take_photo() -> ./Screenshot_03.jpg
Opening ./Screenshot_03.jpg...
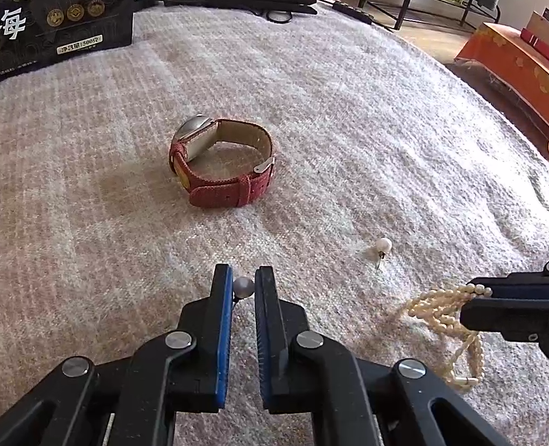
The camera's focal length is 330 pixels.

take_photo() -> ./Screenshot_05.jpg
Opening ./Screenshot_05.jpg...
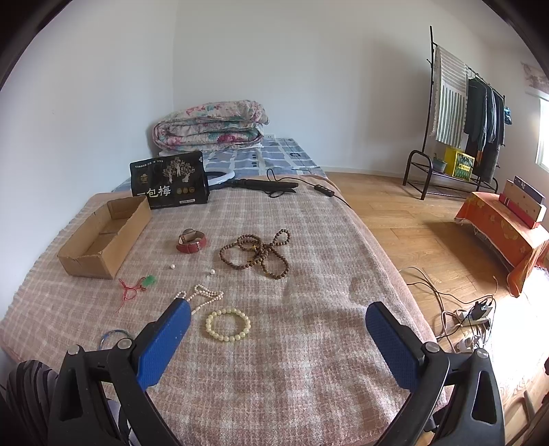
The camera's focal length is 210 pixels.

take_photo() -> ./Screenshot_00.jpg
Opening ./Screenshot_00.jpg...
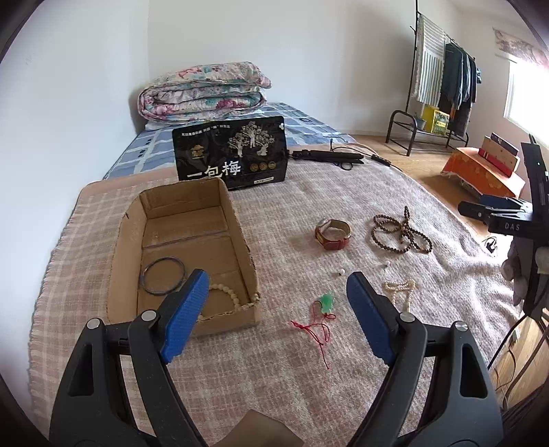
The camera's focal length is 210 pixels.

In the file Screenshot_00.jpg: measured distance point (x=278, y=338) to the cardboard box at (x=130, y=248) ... 24.6 centimeters.
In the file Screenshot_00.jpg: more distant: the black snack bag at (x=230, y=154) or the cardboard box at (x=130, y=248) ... The black snack bag.
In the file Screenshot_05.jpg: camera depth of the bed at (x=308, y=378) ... 21.4 centimeters.
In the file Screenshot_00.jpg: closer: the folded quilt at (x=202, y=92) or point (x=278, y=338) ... Point (x=278, y=338).
